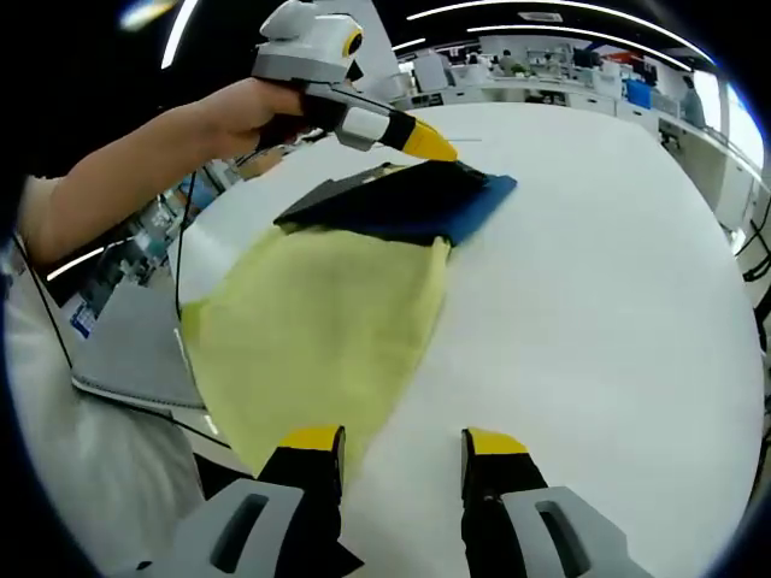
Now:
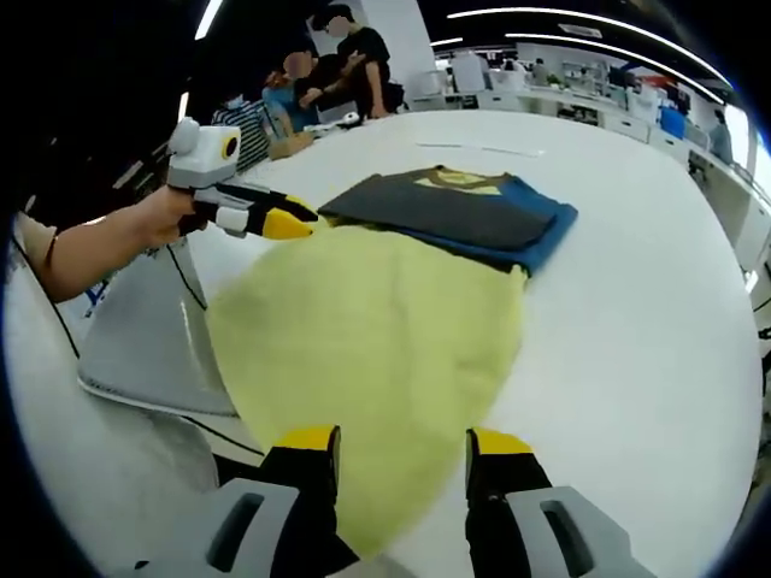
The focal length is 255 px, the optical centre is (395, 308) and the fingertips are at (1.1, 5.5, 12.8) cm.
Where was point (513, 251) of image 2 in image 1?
[437, 223]
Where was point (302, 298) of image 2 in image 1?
[263, 302]
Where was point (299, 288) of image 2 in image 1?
[260, 294]
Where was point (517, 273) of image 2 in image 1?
[439, 245]
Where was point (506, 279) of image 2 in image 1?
[427, 253]
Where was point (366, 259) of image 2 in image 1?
[312, 257]
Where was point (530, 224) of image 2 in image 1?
[460, 199]
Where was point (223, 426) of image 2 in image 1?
[194, 420]
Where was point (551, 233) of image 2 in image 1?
[481, 203]
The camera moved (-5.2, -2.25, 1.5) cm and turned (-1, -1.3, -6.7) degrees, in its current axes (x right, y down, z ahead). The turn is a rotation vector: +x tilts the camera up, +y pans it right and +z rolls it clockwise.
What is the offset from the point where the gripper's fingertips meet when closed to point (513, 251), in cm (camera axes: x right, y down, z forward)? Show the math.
In image 1: (437, 223)
Lens distortion: too large to triangulate
Estimated depth ≈ 20.2 cm
Right of the camera ≈ 10.3 cm
Down from the camera ≈ -5.1 cm
From the fingertips = (right, down, depth) - fingertips = (10.3, -5.1, 20.2) - (1.1, 5.5, 12.8) = (9.2, -10.6, 7.4) cm
If I closed now, would that point be between the fingertips? no
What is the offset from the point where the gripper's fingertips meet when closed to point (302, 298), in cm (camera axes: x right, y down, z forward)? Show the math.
In image 1: (263, 302)
Lens distortion: too large to triangulate
Estimated depth ≈ 25.3 cm
Right of the camera ≈ -9.7 cm
Down from the camera ≈ -1.1 cm
From the fingertips = (right, down, depth) - fingertips = (-9.7, -1.1, 25.3) - (1.1, 5.5, 12.8) = (-10.8, -6.6, 12.5) cm
If I closed now, would that point be between the fingertips? no
